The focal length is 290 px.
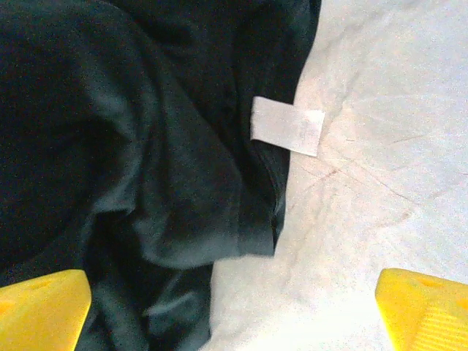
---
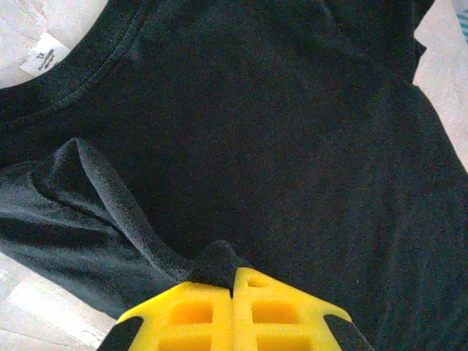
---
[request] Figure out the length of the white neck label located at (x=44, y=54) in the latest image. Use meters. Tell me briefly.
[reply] around 0.031 metres
